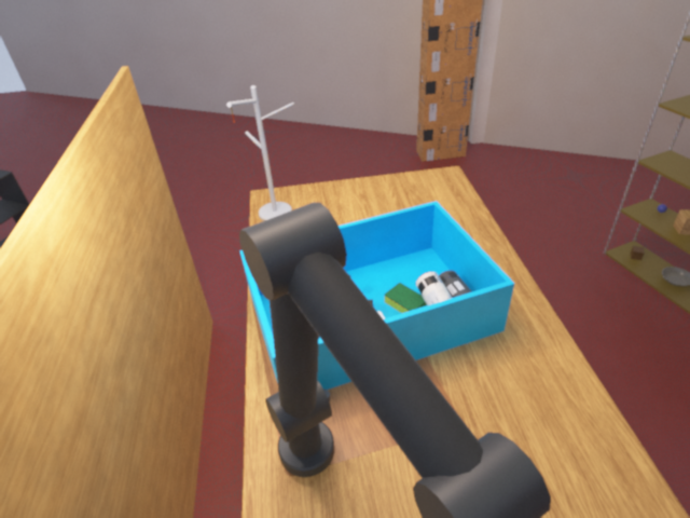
**Question:** Guess how far the sponge @ (403, 298) is from the lens. Measure in centimeters.
**Answer:** 136 cm

**Question:** quick check: the spot at pixel (604, 404) or the spot at pixel (335, 332) closer to cam?
**Answer:** the spot at pixel (335, 332)

**Question:** Now find how far the spot at pixel (302, 339) is from the sponge @ (403, 298). Measure in centimeters.
**Answer:** 69 cm

**Question:** The spot at pixel (119, 73) or the spot at pixel (302, 339), farther from camera?
**Answer:** the spot at pixel (119, 73)

**Question:** Which is nearer to the camera, would you say: the spot at pixel (381, 263) or the spot at pixel (341, 204)?
**Answer:** the spot at pixel (381, 263)

**Question:** I want to know how far the spot at pixel (527, 365) is from the camera. Measure in centimeters.
**Answer:** 120 cm

**Question:** I'd like to know the distance between the spot at pixel (604, 404) and the spot at pixel (381, 263). Measure in centimeters.
**Answer:** 71 cm

**Question:** Work out how far the spot at pixel (527, 365) is from the spot at pixel (335, 332). Measure in centimeters.
**Answer:** 83 cm

